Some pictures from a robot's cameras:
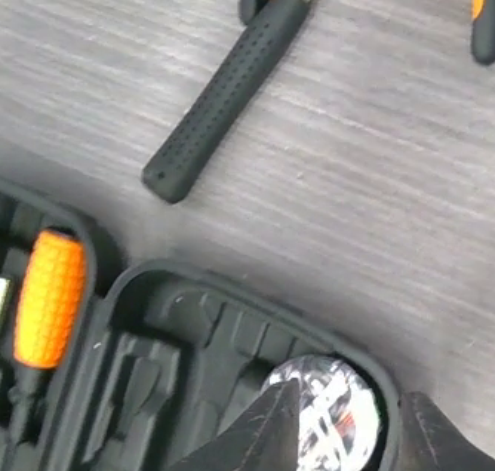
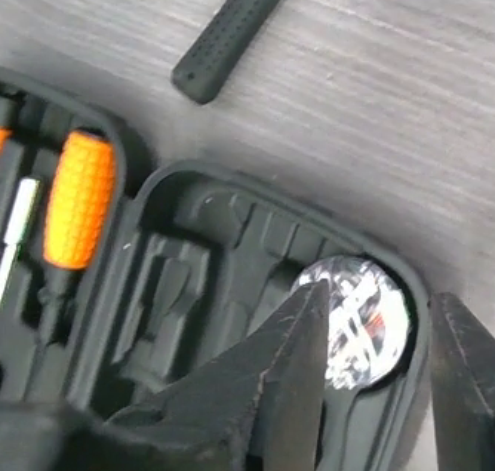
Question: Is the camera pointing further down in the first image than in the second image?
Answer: no

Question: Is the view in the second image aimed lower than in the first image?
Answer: yes

